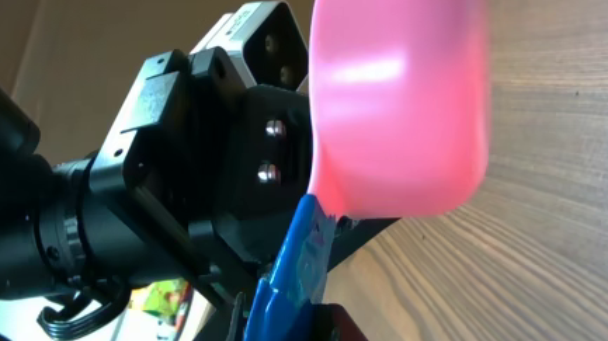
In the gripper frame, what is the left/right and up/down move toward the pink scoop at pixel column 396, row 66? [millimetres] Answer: 24 millimeters right, 49 millimeters up.
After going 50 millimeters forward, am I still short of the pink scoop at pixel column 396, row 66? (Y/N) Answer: N.
